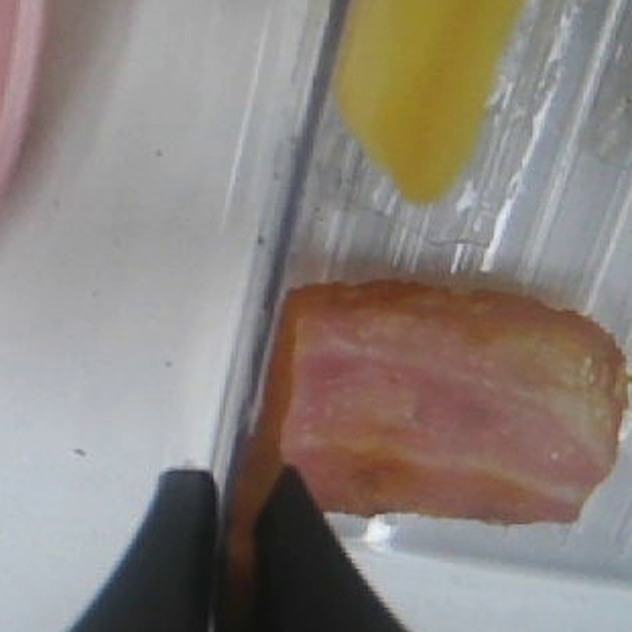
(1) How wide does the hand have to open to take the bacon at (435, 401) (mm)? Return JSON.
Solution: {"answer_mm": 58}
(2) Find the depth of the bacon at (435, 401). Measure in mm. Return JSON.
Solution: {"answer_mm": 170}
